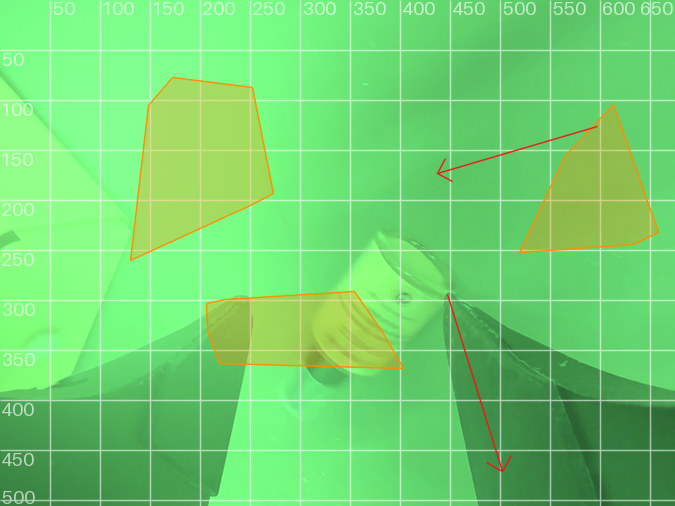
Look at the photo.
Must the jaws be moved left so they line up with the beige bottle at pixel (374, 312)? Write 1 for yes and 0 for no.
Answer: 0
